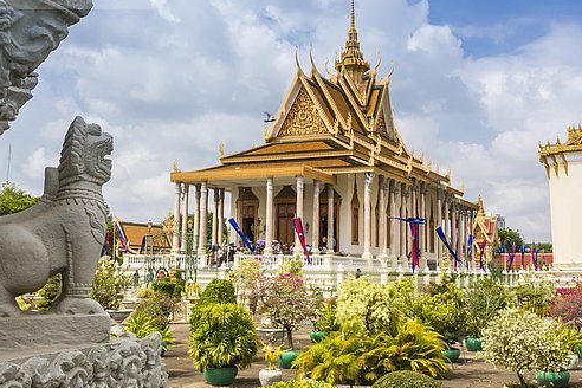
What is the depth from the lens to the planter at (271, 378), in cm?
927.3
